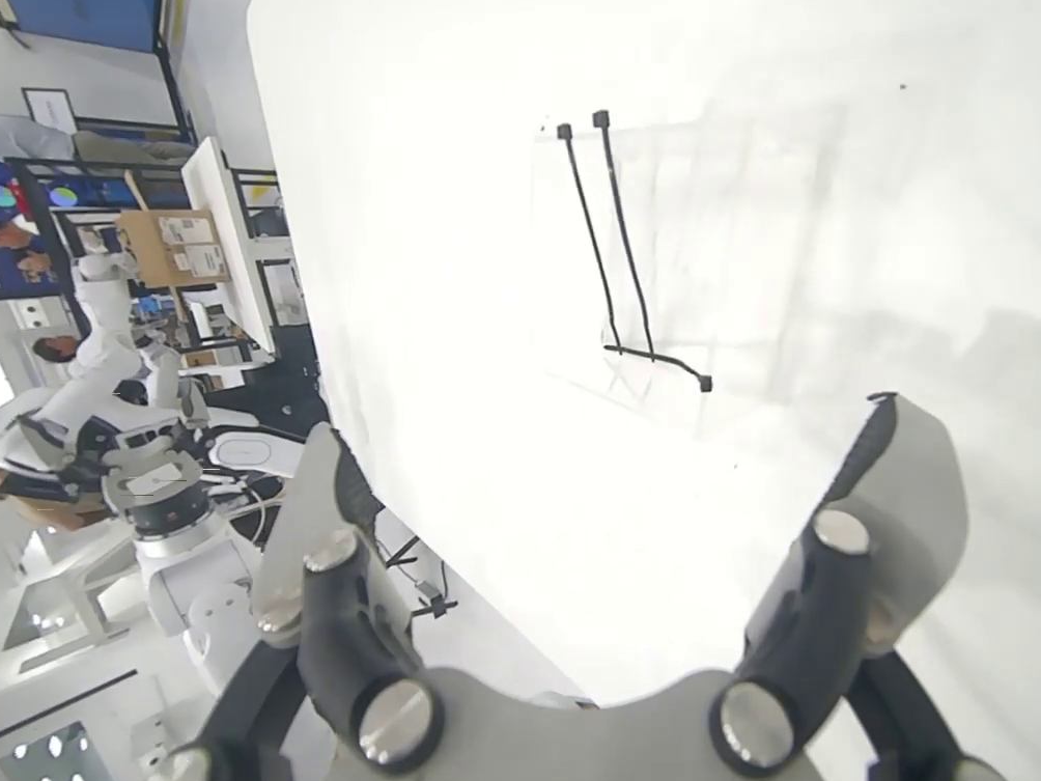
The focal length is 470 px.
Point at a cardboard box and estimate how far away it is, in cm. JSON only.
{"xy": [176, 247], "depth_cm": 144.8}
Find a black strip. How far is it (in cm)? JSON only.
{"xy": [116, 680], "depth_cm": 393.9}
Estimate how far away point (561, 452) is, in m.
0.284
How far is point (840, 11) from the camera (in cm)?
12.9
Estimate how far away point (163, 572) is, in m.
0.482
